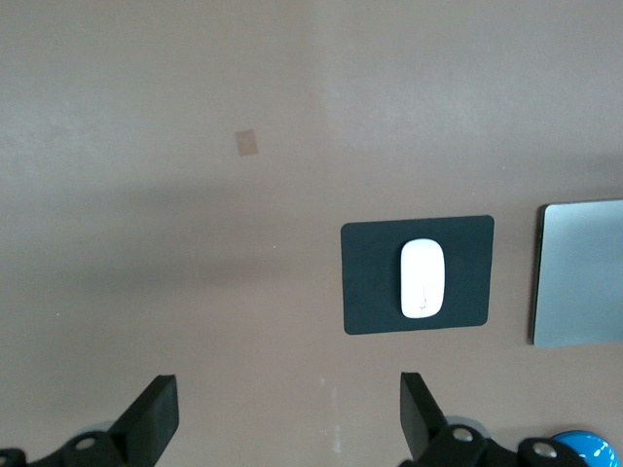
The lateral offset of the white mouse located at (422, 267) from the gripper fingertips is 15.3 cm right.
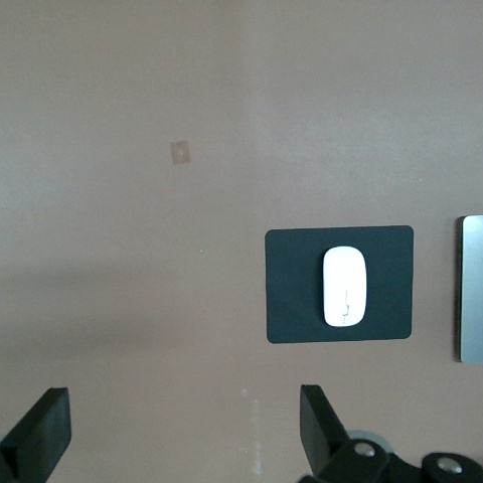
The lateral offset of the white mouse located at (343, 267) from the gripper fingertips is 18.9 cm right.
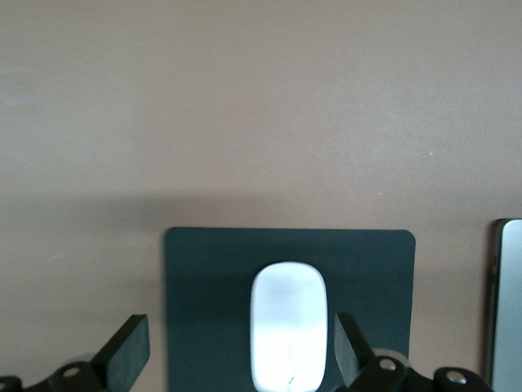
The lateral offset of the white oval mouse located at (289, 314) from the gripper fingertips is 3.0 cm right.
